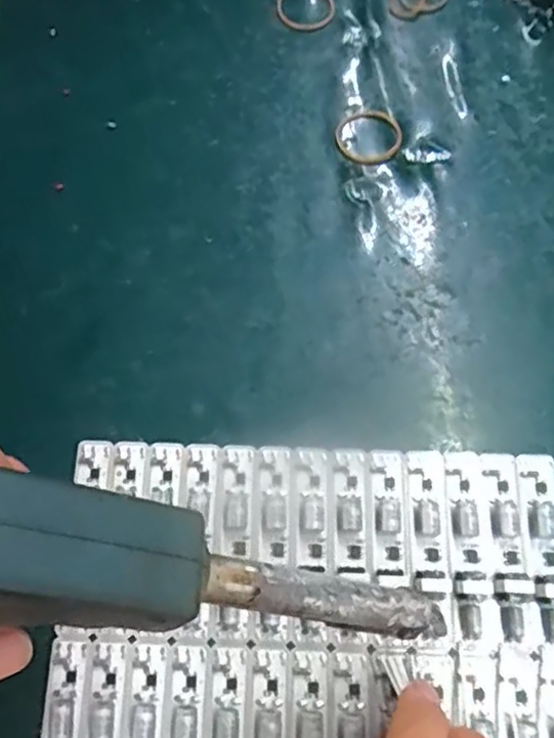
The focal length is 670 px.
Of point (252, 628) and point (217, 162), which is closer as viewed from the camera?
point (252, 628)

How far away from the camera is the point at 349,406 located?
0.28 meters

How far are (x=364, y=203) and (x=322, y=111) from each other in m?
0.06

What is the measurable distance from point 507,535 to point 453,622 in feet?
0.13

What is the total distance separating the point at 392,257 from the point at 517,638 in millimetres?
162

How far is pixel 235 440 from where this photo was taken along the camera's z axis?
0.924 feet

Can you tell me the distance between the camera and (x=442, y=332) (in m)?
0.30

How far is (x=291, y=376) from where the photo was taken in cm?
28.8

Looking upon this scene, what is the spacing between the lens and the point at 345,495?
0.892 feet

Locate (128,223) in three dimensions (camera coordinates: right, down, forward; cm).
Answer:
(-6.9, -6.7, 30.8)

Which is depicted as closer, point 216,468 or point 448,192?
point 216,468

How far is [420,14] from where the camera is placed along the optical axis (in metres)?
0.35

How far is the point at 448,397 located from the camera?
0.937 ft

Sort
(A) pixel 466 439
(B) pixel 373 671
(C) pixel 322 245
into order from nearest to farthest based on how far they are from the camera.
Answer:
(B) pixel 373 671 → (A) pixel 466 439 → (C) pixel 322 245

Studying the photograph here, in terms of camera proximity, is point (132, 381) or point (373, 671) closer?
point (373, 671)

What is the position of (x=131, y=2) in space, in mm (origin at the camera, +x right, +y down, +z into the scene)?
(-78, -196, 352)

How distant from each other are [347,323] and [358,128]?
10.2cm

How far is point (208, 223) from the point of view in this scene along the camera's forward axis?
12.27 inches

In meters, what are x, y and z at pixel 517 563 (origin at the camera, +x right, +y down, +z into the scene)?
(0.092, 0.075, 0.264)

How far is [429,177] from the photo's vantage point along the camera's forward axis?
319mm

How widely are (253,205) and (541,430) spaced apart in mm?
160

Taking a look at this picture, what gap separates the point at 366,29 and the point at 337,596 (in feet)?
0.93

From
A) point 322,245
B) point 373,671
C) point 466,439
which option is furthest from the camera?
point 322,245
